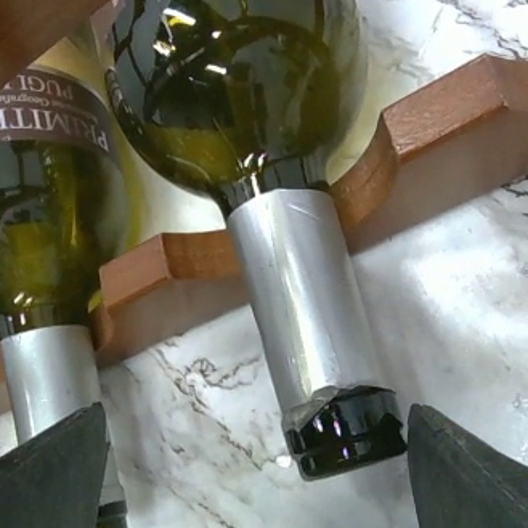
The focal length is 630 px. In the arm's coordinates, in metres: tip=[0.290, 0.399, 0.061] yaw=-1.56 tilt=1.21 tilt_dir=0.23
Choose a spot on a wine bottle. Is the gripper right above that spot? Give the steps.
Wine bottle: at (15, 201)
Spot straight below the gripper: (336, 442)
Error right in the picture ≈ -0.073 m
Error up in the picture ≈ 0.071 m
Picture right, in the arm's axes = (cos(yaw), sin(yaw)) = (cos(-1.56), sin(-1.56)) = (0.011, -1.000)
Picture up, in the arm's axes = (-sin(yaw), cos(yaw)) = (1.000, 0.011)
Move = error right * picture right + error up * picture up = -0.073 * (0.011, -1.000) + 0.071 * (1.000, 0.011) = (0.070, 0.074) m
Target = tip + move = (0.290, 0.399) + (0.070, 0.074) = (0.360, 0.473) m
Distance to move = sqrt(0.070^2 + 0.074^2) = 0.102 m
Lined up (within 0.02 m)? 0.102 >= 0.02, so no
